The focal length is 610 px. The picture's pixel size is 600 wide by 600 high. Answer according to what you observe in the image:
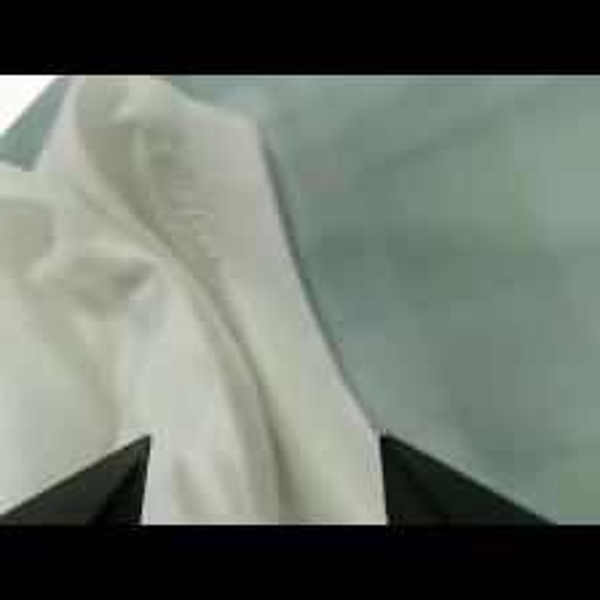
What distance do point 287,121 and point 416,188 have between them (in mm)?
44

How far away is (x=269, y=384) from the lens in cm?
20.2

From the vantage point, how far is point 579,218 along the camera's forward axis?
14.3 centimetres

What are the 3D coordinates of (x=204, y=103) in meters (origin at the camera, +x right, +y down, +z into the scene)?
(-0.018, -0.074, 0.199)

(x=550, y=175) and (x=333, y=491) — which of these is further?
(x=333, y=491)

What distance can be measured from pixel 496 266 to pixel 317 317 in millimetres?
57

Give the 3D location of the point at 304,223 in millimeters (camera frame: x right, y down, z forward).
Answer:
(13, -33, 186)

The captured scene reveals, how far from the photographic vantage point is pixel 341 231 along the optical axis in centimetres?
17.9

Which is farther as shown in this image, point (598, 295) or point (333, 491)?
point (333, 491)

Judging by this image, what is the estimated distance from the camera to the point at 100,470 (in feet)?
0.535

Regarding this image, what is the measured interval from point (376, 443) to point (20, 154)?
18.8cm

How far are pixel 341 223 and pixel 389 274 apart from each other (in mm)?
21

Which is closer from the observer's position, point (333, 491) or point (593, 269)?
point (593, 269)

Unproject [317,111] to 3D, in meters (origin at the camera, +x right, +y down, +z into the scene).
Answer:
(0.016, -0.063, 0.174)

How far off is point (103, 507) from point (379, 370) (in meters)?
0.086

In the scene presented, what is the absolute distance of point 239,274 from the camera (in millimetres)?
204

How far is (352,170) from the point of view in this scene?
172mm

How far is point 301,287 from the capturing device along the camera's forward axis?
0.635 feet

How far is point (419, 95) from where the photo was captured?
157 mm

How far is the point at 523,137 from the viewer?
146 millimetres

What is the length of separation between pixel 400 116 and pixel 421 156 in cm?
1.2
